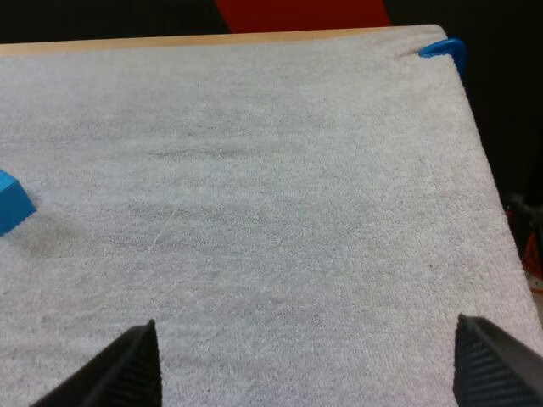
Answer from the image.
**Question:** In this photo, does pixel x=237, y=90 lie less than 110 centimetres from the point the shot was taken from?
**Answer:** Yes.

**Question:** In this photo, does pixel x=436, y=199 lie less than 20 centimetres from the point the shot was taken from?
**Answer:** No.

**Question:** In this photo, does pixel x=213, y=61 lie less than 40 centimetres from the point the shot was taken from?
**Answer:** No.

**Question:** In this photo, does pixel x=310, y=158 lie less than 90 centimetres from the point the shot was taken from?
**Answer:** Yes.

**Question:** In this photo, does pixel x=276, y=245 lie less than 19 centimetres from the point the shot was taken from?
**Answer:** No.

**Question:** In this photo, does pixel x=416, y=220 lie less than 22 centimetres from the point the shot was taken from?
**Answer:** No.

